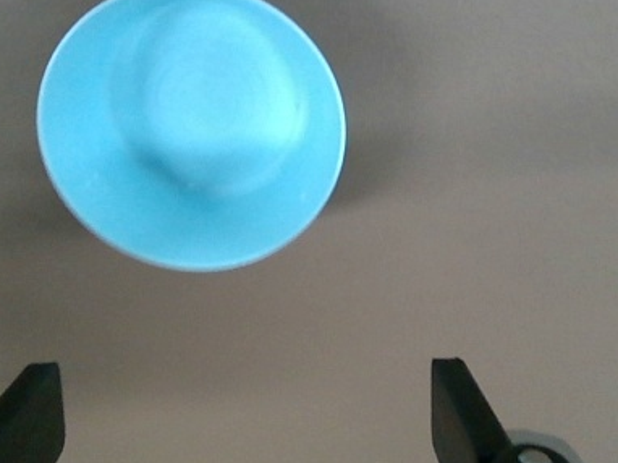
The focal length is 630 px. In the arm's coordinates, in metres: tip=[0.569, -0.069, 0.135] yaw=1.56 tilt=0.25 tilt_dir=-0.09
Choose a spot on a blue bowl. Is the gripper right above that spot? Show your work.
Blue bowl: at (193, 123)
Spot straight below the gripper: (267, 164)
Gap right in the image ≈ -0.033 m
Gap up in the image ≈ 0.020 m
Image right, in the arm's axes = (cos(yaw), sin(yaw)) = (cos(1.56), sin(1.56)) = (0.011, 1.000)
Image up, in the arm's axes = (-sin(yaw), cos(yaw)) = (-1.000, 0.011)
Move = gap right * image right + gap up * image up = -0.033 * (0.011, 1.000) + 0.020 * (-1.000, 0.011) = (-0.020, -0.033) m
Target = tip + move = (0.569, -0.069) + (-0.020, -0.033) = (0.549, -0.102) m
Distance to move = sqrt((-0.020)^2 + (-0.033)^2) = 0.039 m
Lined up (within 0.02 m)? 0.039 >= 0.02, so no
